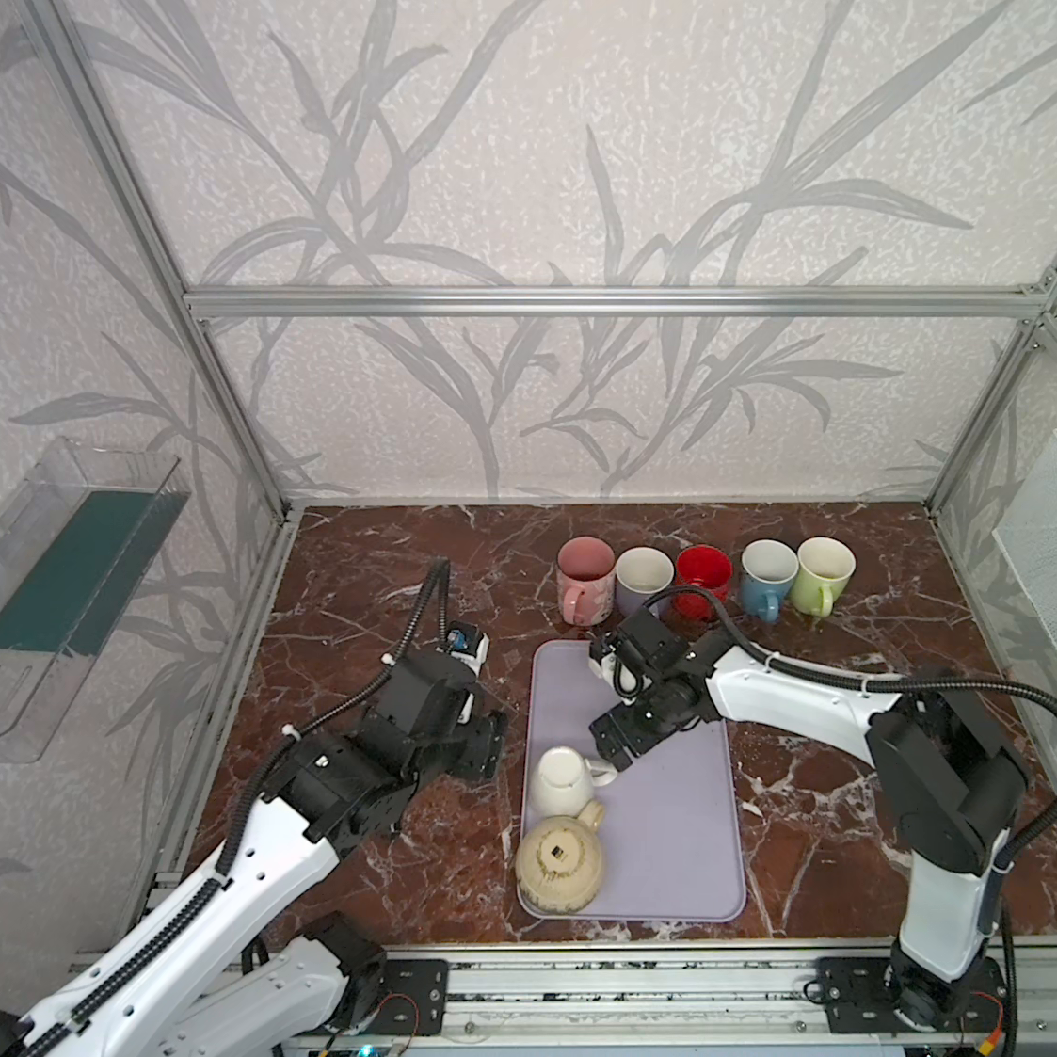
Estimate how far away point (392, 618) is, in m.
1.09
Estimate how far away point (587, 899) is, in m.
0.77
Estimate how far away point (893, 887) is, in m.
0.84
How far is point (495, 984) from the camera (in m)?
0.77
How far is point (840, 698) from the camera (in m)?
0.55
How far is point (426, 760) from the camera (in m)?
0.58
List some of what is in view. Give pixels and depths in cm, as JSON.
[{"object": "pink patterned mug", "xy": [585, 563], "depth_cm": 105.6}, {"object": "beige stoneware mug", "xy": [558, 860], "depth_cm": 76.3}, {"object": "blue mug", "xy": [768, 568], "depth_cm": 104.6}]
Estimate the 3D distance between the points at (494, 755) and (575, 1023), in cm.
31.6
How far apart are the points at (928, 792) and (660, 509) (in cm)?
80.9
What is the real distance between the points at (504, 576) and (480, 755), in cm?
50.3
